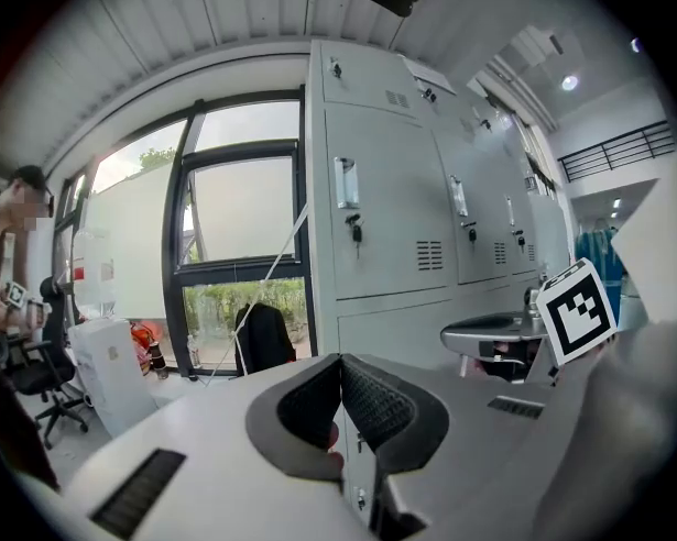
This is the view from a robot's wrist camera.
**Depth comparison between pixel (255, 133) and pixel (389, 175): which is farther? Reply in plain English.**
Farther: pixel (255, 133)

**Depth of pixel (484, 217) from the viewer? Reply in plain English.**
Maybe 0.360 m.

**How far from the camera would you say pixel (449, 266) is? Reply in plain English.**
About 0.330 m.

**hey which is further back, pixel (384, 269) or pixel (261, 253)
Reply in plain English.**
The farther one is pixel (261, 253).

**For the log: distance between pixel (261, 253) and pixel (384, 269)? Reply in plain English.**
They're about 0.868 m apart.

**Depth to pixel (231, 155), please. Reply in plain English.**
It's roughly 0.889 m from the lens.

**Give me the direct distance from pixel (389, 175) to pixel (231, 155). Reply in plain English.**
Around 1.175 m, point to point.

